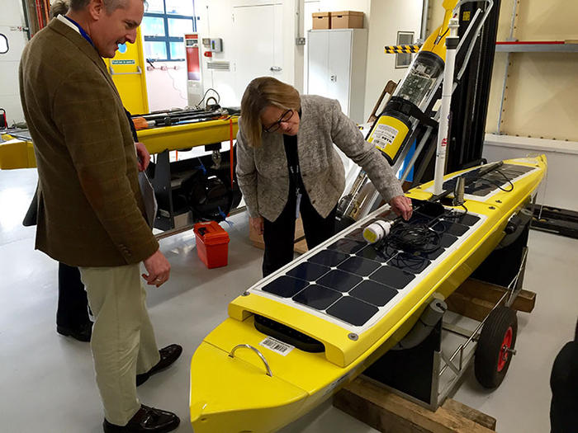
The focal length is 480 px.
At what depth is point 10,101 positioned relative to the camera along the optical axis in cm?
694

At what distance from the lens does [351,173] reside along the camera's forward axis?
3.94 m

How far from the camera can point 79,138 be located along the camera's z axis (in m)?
1.31

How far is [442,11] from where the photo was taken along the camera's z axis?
177 inches

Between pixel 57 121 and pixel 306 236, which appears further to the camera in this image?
pixel 306 236

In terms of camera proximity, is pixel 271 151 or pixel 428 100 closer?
pixel 271 151

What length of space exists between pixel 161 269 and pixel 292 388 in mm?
596

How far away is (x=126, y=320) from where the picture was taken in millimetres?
1657

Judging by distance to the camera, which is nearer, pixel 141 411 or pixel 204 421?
pixel 204 421

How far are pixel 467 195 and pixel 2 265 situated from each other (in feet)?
10.2

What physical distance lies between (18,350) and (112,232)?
1460 millimetres

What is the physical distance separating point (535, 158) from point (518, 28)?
173 cm

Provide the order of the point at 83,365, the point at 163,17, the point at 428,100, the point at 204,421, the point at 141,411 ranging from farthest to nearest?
the point at 163,17 → the point at 428,100 → the point at 83,365 → the point at 141,411 → the point at 204,421

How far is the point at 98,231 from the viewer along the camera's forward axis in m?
1.50

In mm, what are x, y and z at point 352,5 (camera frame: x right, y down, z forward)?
(884, -2921, 6652)

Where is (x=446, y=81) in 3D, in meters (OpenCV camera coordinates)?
(0.70, -0.60, 2.15)

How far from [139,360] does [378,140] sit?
2032 mm

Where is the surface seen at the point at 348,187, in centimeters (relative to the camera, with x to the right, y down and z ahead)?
(43, -21, 343)

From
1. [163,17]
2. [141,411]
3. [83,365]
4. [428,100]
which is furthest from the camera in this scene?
[163,17]

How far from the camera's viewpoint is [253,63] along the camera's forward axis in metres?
7.63

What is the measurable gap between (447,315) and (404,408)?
98 cm

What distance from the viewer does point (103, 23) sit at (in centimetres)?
136

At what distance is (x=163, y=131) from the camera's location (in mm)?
3014
